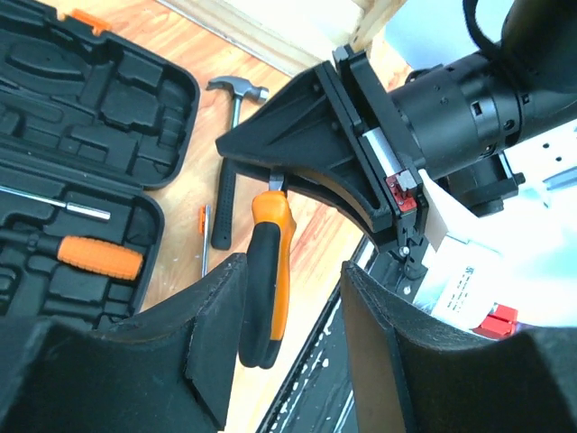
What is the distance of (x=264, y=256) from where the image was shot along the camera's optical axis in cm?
17.0

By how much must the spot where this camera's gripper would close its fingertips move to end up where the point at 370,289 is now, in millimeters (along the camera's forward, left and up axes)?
(-46, -23, -2)

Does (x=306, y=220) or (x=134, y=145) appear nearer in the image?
(x=134, y=145)

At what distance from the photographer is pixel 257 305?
161mm

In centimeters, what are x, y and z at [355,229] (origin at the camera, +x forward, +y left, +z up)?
(45.7, -8.0, -1.3)

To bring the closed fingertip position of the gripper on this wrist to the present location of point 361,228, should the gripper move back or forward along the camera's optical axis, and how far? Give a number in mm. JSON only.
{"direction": "forward", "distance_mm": 64}

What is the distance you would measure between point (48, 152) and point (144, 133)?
8.9 cm

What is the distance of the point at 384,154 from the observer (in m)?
0.172

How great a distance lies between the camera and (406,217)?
170mm

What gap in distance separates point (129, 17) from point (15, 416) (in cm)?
47.3

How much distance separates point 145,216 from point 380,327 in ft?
0.984

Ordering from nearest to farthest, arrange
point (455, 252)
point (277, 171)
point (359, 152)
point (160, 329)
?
point (160, 329)
point (455, 252)
point (359, 152)
point (277, 171)

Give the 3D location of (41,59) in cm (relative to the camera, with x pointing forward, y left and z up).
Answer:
(32.2, 23.4, 14.8)

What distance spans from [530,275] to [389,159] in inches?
22.24

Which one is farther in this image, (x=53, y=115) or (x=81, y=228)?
(x=53, y=115)

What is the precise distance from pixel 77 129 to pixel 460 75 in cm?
31.0

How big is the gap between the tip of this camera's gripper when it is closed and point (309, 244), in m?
0.271

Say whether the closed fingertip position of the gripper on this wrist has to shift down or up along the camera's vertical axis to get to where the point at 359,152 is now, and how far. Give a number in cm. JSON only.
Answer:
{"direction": "up", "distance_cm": 5.1}

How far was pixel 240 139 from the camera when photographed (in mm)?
215

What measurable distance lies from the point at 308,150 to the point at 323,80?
0.125ft

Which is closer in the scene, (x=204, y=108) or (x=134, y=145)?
(x=134, y=145)

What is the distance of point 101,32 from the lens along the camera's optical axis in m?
0.343

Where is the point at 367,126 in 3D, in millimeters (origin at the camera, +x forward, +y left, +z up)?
(191, -40, 50)

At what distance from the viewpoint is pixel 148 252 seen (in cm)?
31.1

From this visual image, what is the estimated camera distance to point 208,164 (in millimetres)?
390

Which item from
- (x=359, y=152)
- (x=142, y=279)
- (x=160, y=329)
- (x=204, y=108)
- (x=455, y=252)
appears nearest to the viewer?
(x=160, y=329)

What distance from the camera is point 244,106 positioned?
1.428ft
